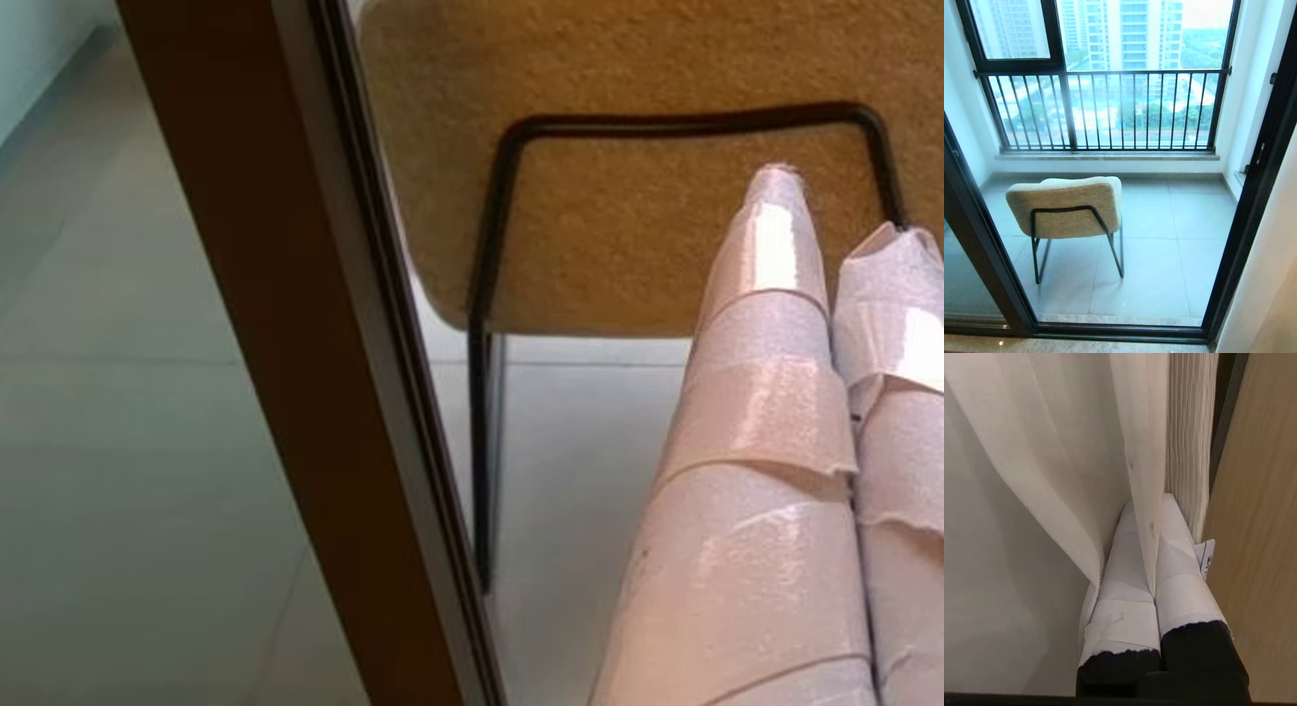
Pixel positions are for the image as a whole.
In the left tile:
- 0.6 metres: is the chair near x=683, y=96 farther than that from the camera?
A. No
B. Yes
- B. Yes
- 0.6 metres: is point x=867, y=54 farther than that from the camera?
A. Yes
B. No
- A. Yes
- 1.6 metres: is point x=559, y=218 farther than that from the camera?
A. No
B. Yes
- A. No
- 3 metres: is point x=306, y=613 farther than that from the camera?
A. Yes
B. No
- B. No
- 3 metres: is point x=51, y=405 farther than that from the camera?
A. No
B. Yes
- A. No
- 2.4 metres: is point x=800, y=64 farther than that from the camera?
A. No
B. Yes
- A. No
